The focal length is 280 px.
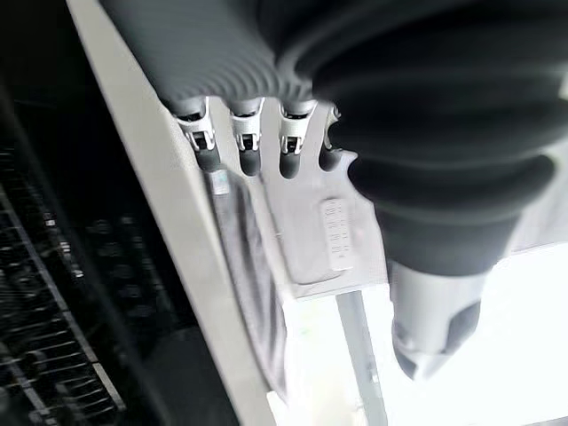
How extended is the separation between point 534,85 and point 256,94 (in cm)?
6.8

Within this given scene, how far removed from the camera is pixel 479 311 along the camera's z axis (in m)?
0.078

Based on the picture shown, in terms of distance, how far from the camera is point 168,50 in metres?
0.068

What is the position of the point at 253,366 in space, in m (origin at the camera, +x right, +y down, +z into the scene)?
(-0.036, 0.131, 0.262)

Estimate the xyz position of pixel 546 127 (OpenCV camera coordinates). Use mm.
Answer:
(41, -16, 44)

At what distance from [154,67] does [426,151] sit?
0.073 m

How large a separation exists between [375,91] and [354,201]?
2.449 ft

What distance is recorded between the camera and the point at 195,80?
79 mm

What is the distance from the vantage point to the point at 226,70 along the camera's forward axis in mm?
72

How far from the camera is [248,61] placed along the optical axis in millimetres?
68

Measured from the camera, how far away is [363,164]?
6.7cm

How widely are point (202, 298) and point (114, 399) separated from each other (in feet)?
0.661

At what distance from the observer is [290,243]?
0.802 metres

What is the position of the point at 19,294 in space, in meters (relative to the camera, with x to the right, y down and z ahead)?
(-0.278, 0.068, 0.279)

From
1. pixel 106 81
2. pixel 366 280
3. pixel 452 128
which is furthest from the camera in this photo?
pixel 366 280

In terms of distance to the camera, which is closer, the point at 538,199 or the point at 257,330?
the point at 538,199

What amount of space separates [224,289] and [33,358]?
25.0 centimetres

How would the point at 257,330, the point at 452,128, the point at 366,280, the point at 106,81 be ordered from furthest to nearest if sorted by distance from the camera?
1. the point at 366,280
2. the point at 257,330
3. the point at 106,81
4. the point at 452,128

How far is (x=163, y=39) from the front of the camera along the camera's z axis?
65 mm

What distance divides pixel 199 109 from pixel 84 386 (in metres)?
0.360

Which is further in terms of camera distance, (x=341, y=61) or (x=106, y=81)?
(x=106, y=81)

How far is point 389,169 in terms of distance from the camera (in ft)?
0.198

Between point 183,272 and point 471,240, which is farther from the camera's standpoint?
point 183,272
